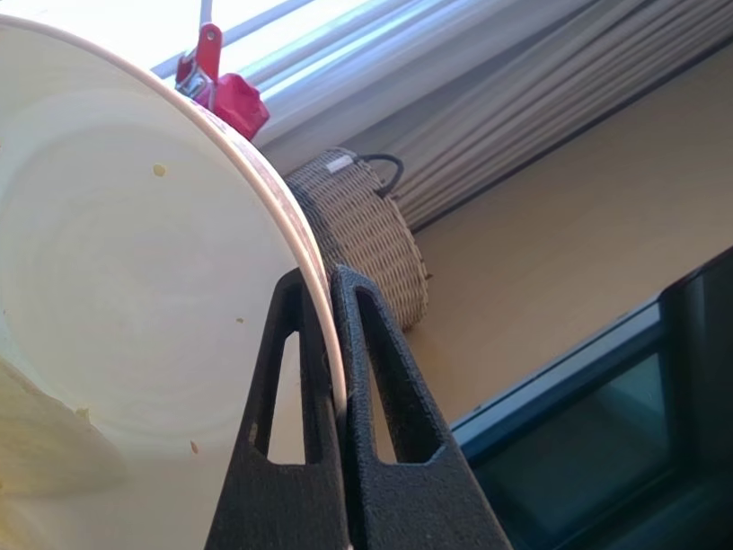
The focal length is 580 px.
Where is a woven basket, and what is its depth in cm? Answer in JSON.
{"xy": [335, 183], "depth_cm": 113.9}
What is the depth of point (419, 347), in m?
1.174
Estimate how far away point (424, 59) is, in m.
1.476
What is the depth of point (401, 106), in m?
1.457
